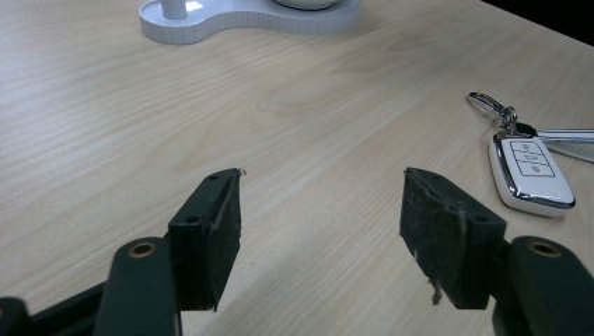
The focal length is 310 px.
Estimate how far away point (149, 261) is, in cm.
6.3
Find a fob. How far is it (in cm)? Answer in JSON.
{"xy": [533, 186], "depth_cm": 18.4}
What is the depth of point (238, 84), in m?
0.233
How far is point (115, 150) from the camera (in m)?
0.174
